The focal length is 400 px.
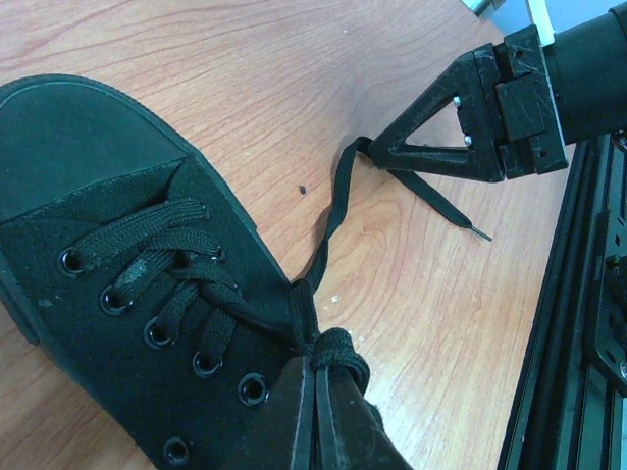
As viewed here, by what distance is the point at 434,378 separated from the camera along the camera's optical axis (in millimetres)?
221

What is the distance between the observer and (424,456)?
0.20 metres

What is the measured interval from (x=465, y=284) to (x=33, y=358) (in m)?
0.24

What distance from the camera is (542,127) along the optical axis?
18.1 centimetres

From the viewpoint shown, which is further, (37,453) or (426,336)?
(426,336)

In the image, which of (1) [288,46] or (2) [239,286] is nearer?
(2) [239,286]

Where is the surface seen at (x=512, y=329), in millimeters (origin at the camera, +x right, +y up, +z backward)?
(138, -66, -273)

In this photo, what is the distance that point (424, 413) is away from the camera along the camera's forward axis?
0.684ft

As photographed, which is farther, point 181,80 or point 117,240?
point 181,80

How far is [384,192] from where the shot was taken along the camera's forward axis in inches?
10.44

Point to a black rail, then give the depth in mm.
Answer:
(562, 330), 305 mm

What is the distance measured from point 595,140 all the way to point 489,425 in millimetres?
482

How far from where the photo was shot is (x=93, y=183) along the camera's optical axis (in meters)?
0.13

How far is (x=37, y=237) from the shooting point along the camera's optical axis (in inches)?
4.55

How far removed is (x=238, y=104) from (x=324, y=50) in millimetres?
103

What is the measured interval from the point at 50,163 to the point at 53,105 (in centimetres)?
2.2

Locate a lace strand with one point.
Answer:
(338, 198)

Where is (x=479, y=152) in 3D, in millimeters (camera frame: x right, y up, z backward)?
(88, 44, -210)

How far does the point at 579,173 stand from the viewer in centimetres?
46.8
